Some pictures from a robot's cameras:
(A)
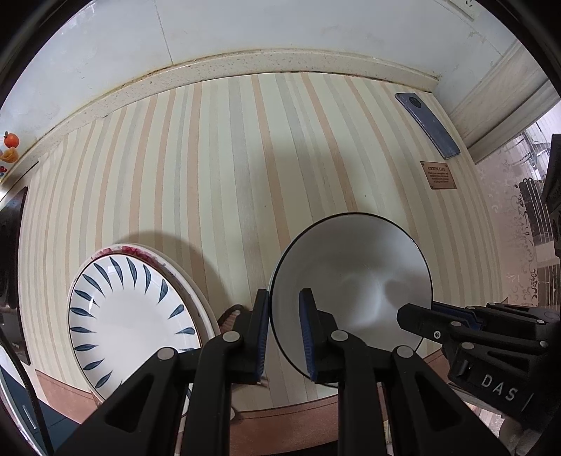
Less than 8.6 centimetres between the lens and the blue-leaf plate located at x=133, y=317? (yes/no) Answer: no
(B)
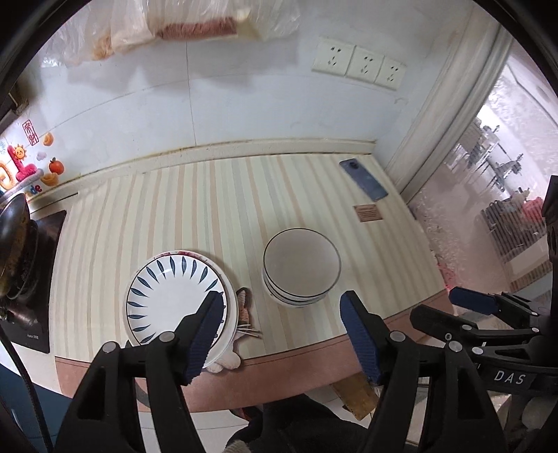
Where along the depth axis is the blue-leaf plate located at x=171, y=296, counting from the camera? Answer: Looks like 32.2 centimetres.
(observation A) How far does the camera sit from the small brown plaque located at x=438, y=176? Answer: Looks like 26.3 centimetres.
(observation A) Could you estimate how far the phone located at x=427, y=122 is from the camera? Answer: I'd say 28.5 centimetres.
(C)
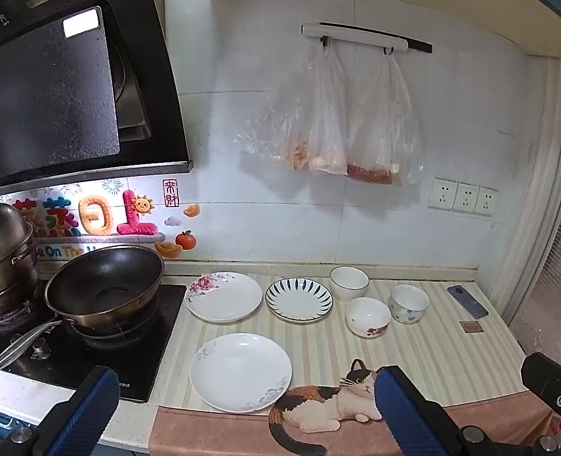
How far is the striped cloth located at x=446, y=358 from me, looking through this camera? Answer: Looks like 64.3 centimetres.
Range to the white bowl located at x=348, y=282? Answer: The white bowl located at x=348, y=282 sits about 86.5 centimetres away.
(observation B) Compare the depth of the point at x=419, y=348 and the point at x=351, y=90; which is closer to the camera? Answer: That's the point at x=419, y=348.
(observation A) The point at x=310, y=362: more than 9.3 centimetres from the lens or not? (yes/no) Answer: no
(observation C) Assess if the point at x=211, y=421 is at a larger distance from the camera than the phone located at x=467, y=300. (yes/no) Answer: no
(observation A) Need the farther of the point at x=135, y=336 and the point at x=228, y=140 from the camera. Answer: That's the point at x=228, y=140.
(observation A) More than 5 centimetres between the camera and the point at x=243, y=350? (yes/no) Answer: yes
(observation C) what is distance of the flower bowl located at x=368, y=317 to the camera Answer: Roughly 73.7 centimetres from the viewpoint.
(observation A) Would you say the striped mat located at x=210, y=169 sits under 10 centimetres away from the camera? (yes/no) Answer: no
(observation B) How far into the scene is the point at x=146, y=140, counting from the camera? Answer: Approximately 41.0 centimetres.
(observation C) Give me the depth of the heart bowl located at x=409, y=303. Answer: About 78.5 centimetres.
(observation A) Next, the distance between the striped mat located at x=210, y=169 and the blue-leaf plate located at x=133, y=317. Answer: ~18.9 centimetres
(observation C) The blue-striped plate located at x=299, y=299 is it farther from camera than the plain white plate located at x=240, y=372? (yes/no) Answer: yes
